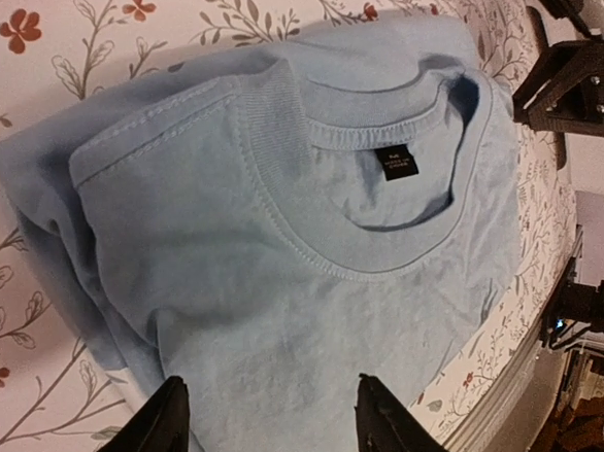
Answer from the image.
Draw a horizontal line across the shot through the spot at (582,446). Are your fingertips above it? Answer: yes
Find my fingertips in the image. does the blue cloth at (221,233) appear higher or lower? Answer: higher
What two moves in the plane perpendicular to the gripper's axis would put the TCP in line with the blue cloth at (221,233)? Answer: left 0.017 metres, up 0.033 metres
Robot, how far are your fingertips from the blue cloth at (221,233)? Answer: 0.053 metres
